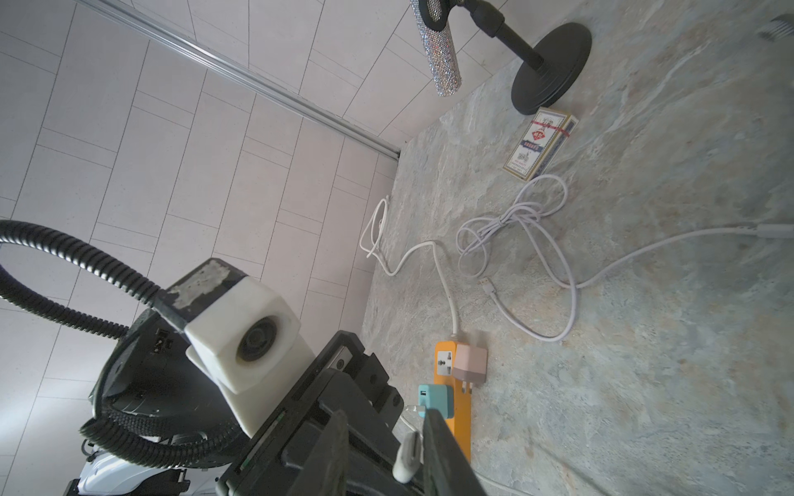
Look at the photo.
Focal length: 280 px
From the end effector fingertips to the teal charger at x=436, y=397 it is 32.3 cm.
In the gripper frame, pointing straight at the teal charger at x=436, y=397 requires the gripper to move down.
